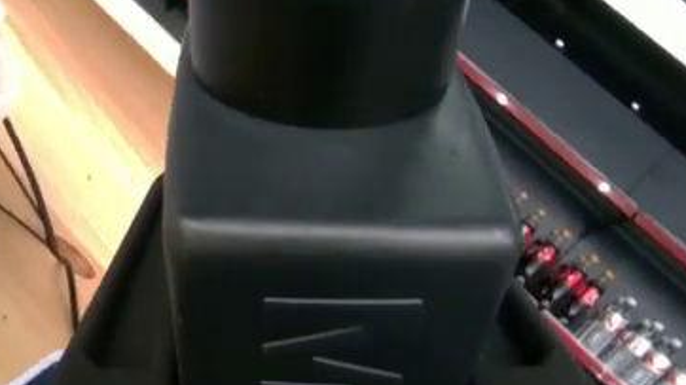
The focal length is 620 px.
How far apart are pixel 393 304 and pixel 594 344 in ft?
6.88

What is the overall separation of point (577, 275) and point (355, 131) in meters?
2.04

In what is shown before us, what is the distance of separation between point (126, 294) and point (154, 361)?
14 mm

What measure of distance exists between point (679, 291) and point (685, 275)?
0.09 meters

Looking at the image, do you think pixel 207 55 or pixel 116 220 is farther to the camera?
pixel 116 220

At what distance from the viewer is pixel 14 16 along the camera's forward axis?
48.8 cm

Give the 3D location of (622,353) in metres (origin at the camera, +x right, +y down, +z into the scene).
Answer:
(0.821, 0.484, 1.982)

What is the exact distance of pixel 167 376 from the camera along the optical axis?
7.4 cm

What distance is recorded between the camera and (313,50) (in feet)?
0.21

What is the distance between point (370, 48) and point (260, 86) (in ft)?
0.04

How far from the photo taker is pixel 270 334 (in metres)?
0.07

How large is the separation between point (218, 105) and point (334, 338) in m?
0.03

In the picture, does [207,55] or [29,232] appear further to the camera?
[29,232]

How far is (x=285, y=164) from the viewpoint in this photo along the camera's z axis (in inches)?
2.54

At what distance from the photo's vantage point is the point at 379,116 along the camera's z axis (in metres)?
0.07

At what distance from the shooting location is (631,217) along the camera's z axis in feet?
6.50

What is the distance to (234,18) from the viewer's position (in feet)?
0.21

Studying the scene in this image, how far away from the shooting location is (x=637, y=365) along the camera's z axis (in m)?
1.98

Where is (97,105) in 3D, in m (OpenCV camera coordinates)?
(-0.196, -0.070, 0.472)

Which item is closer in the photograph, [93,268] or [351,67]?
[351,67]

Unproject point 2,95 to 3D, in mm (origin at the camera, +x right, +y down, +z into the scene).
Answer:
(-176, -50, 298)
